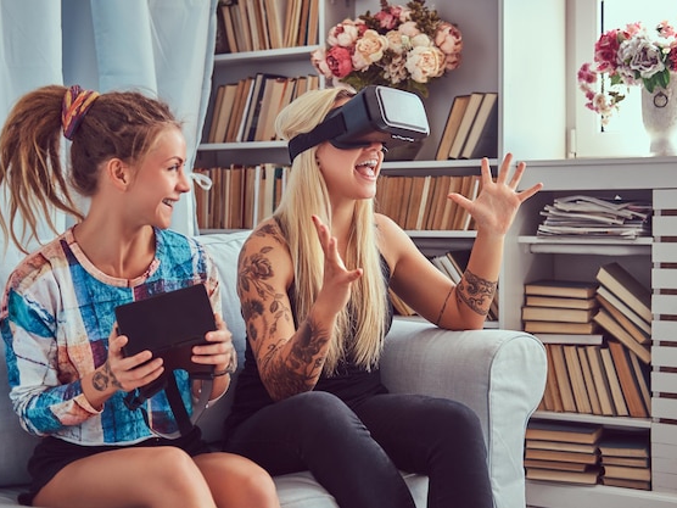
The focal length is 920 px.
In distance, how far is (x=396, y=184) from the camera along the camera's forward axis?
112 inches

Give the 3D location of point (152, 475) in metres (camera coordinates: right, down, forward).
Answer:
(-0.26, 0.31, 1.28)

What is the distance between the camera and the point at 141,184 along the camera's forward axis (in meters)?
1.42

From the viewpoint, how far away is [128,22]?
2.43 m

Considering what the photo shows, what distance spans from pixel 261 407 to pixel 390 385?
11.7 inches

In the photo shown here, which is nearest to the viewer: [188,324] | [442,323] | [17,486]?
[188,324]

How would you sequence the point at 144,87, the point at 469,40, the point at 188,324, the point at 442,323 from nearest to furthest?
1. the point at 188,324
2. the point at 442,323
3. the point at 144,87
4. the point at 469,40

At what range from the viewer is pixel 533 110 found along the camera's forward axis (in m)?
2.76

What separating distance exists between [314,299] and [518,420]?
0.46 m

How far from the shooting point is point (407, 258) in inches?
75.8

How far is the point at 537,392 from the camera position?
184cm

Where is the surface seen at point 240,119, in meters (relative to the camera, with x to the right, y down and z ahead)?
(-0.34, -0.47, 3.22)

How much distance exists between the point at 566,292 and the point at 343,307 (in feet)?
3.81

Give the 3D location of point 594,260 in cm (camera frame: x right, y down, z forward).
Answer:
(80, 2, 287)

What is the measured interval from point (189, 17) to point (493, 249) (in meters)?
1.41

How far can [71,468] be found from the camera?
1.35 metres

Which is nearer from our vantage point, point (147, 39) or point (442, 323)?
point (442, 323)

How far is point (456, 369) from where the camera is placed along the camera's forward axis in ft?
5.71

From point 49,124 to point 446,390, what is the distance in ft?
2.83

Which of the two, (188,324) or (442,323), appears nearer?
(188,324)

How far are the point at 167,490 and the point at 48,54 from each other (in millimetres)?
1345

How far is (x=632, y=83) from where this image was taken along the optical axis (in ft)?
8.42

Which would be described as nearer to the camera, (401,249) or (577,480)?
(401,249)
